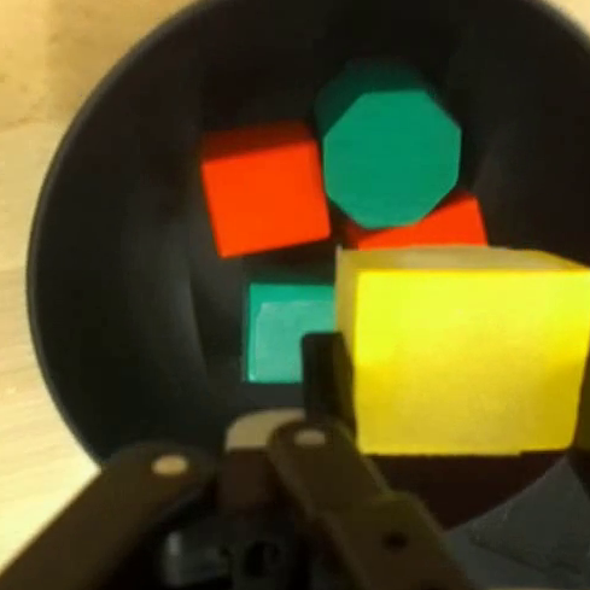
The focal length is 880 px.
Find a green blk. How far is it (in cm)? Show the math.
Location: (280, 334)
Edges: (290, 282), (290, 384)
Span in the image = 384 - 282 = 102 px
Physical span: about 3.3 cm
Depth = focal length * physical span / span in the image = 880 * 3.3 / 102 = 28.5 cm
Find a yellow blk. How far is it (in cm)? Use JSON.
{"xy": [471, 358], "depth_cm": 15.0}
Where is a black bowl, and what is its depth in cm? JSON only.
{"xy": [121, 249], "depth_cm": 25.6}
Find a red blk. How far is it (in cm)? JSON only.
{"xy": [450, 222], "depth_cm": 25.1}
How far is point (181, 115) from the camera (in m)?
0.250
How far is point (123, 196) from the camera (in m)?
0.247
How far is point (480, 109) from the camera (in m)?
0.258
